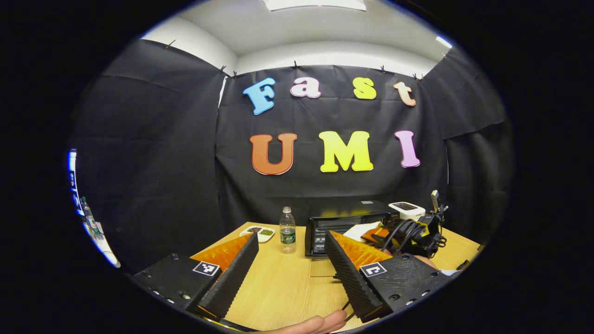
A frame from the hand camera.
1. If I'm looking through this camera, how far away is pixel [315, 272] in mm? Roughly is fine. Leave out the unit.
354
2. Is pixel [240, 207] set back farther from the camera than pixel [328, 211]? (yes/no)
Yes
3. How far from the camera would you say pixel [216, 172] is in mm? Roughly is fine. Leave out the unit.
876
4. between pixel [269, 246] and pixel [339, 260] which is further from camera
pixel [269, 246]
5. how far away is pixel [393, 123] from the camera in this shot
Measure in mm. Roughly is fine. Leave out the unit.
811
